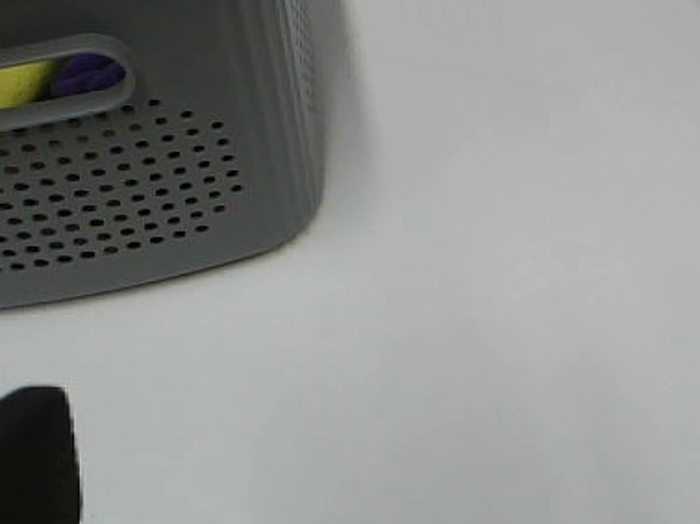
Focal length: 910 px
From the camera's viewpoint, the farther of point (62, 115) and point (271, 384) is point (271, 384).
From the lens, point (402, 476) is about 35.3 centimetres away.
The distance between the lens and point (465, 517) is 34.1 centimetres.
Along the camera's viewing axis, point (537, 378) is 36.9 centimetres out.
